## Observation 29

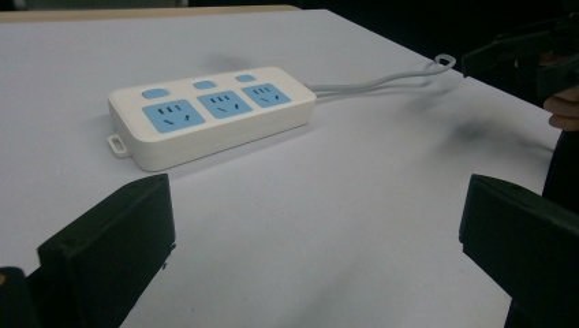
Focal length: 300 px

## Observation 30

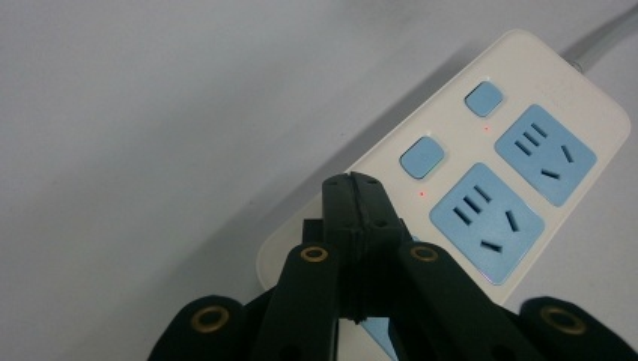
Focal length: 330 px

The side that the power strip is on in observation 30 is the right.
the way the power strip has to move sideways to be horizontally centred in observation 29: right.
